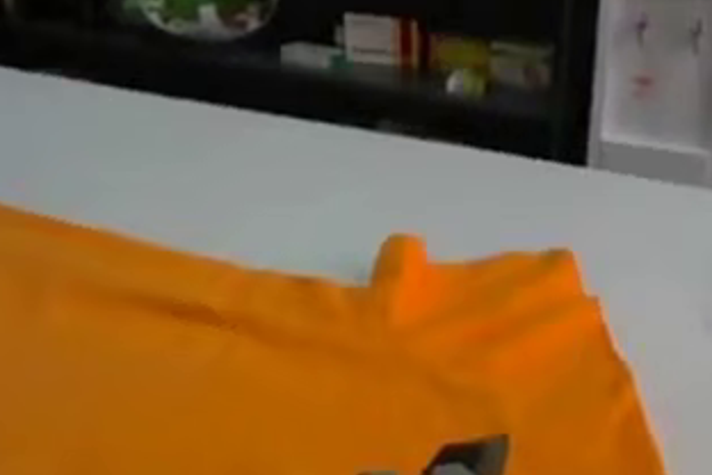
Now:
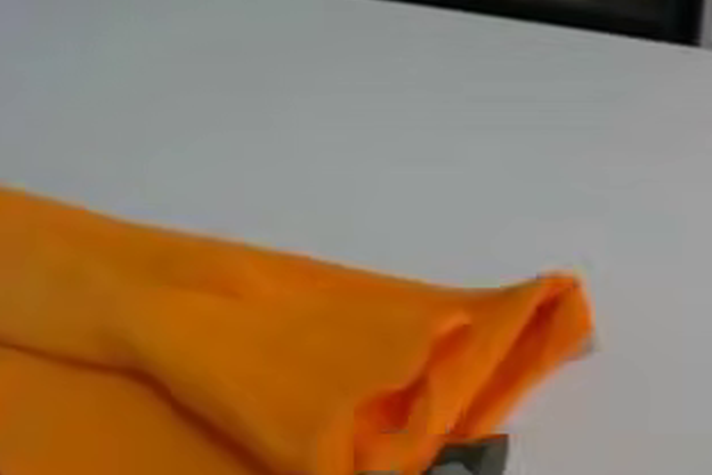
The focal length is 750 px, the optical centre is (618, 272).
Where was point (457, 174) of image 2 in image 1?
hidden
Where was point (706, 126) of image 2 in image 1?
[515, 238]
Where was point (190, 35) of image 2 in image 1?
out of view
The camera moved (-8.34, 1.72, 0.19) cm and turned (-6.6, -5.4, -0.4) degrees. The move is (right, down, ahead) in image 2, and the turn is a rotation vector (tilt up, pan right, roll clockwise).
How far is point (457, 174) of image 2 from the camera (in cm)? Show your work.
Same point in image 1: hidden, so can't triangulate
Depth ≈ 45.8 cm
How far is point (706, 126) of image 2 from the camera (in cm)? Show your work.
Same point in image 1: (515, 238)
Lens distortion: small
Without the rotation = (515, 238) rotated by (6.6, 5.4, 0.4) degrees = (586, 151)
Disparity in x = 586 − 706 = -120 px
Pixels from centre = 586 − 618 = -32 px
Depth = (focal length × move right − pixels from centre × move ahead) ÷ disparity = (750 × (-8.34) − (-32) × 0.19) ÷ (-120) = (-6255 − (-6.08)) ÷ (-120) = -6248.92 ÷ (-120) = 52.1 cm
